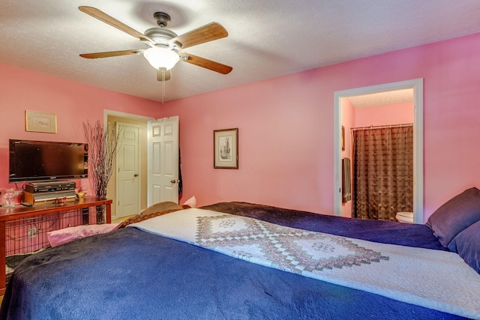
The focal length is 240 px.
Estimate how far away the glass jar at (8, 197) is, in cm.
260.5
